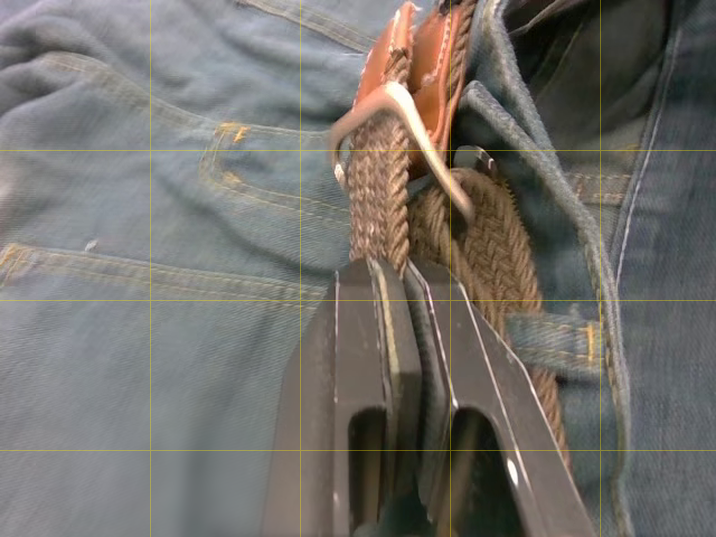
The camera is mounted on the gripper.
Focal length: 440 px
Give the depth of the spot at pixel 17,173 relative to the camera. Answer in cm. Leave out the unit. 22
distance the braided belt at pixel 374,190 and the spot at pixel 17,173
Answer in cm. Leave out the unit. 22
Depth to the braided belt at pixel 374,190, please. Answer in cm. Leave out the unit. 10
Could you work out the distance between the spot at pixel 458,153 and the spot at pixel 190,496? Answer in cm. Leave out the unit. 14
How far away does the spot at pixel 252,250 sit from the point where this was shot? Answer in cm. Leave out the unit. 19
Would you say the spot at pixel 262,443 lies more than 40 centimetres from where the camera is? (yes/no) no
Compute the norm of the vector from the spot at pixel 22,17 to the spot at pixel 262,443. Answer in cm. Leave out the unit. 30
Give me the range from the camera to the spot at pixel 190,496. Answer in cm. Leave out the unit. 14
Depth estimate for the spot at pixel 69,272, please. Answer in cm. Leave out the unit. 20
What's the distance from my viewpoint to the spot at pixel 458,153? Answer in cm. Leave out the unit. 12
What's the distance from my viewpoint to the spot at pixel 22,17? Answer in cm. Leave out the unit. 27
